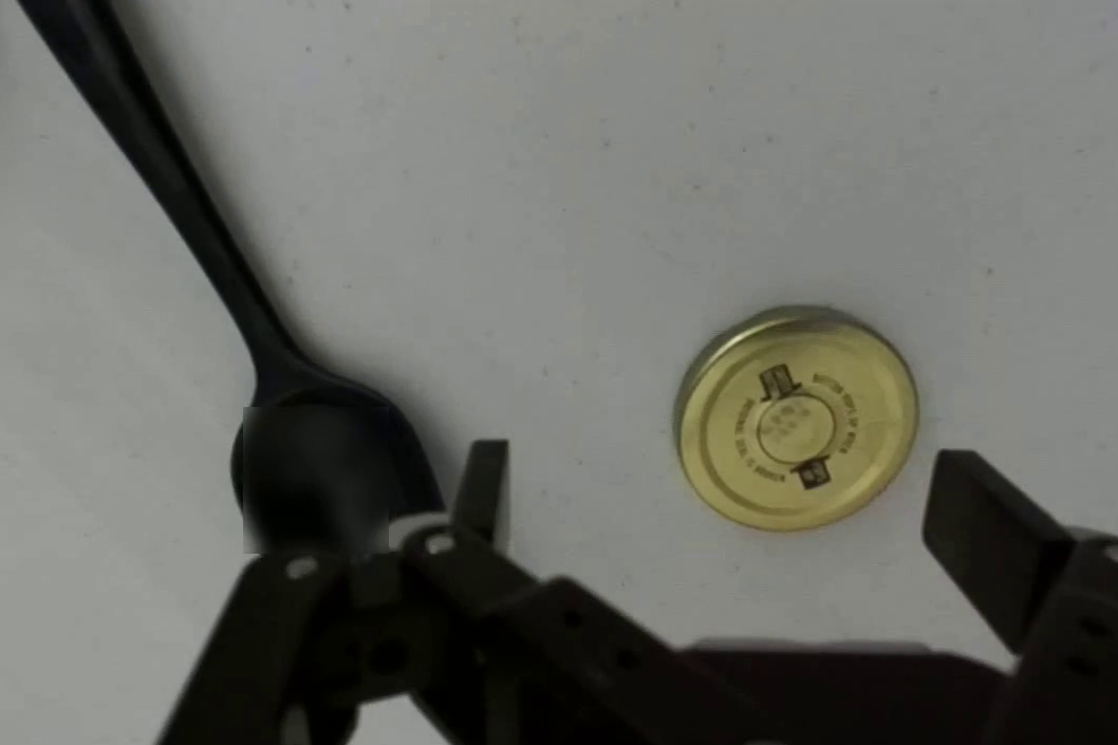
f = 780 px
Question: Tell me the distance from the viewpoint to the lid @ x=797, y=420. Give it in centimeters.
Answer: Close to 22 centimeters.

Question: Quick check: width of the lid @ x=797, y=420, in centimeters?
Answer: Roughly 7 centimeters.

